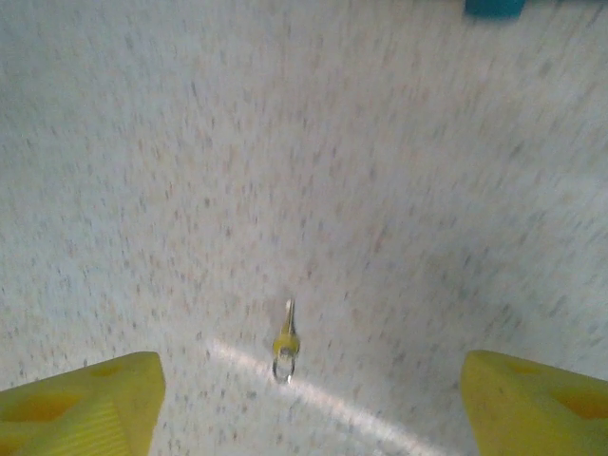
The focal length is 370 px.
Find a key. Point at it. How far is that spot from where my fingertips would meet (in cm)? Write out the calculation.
Where the fingertips would meet: at (310, 369), depth ≈ 9.3 cm
Key: at (286, 340), depth ≈ 19.1 cm
Forward = object depth − fingertip depth = 19.1 − 9.3 = 9.8 cm
Right of the fingertips ≈ -1.1 cm
Down from the fingertips ≈ 2.1 cm
Straight-line distance = √(forward² + right² + down²) = √(9.8² + (-1.1)² + 2.1²) = 10.1 cm
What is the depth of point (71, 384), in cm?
7.4
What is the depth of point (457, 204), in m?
0.170
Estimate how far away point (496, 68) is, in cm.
16.9
